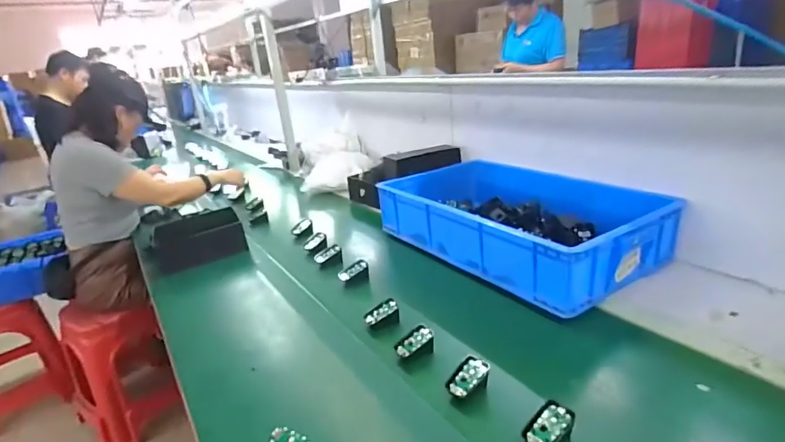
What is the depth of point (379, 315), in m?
0.85
